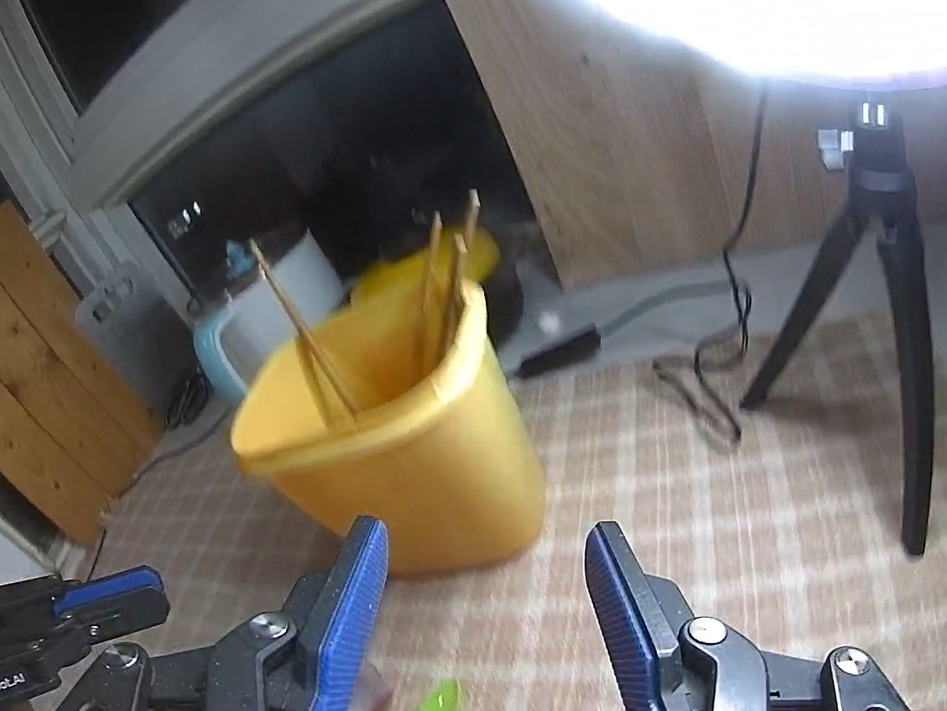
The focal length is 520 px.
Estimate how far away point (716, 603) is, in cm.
22.8
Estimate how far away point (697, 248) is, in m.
0.44
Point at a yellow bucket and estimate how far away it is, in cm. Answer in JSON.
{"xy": [435, 455], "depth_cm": 23.0}
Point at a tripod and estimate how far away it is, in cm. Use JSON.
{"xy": [883, 190], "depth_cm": 14.5}
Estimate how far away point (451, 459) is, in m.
0.24
